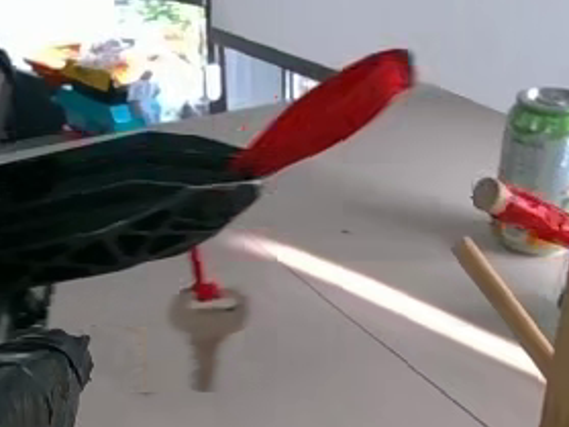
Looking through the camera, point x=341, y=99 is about 16 centimeters away.
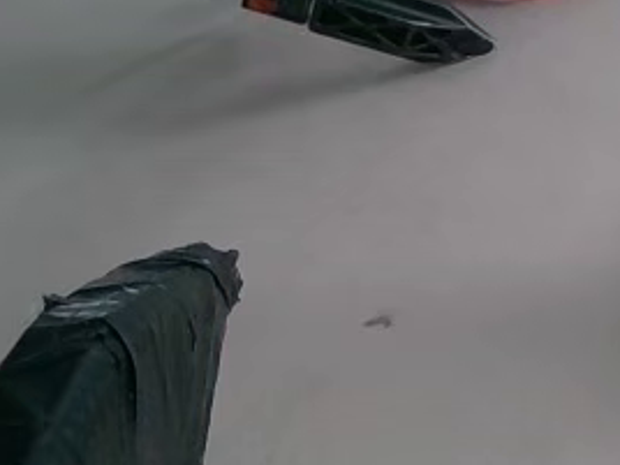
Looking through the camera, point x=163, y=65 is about 42 centimeters away.
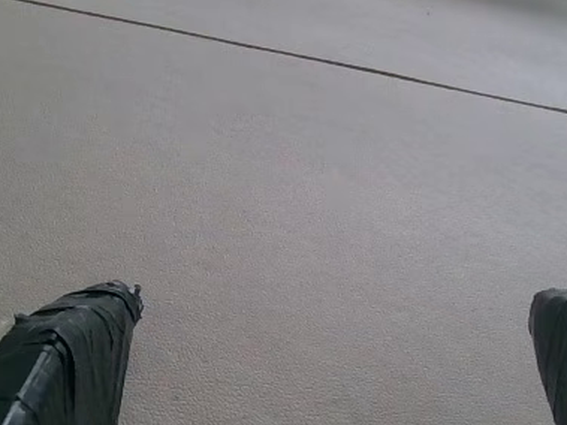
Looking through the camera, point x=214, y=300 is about 12 centimeters away.
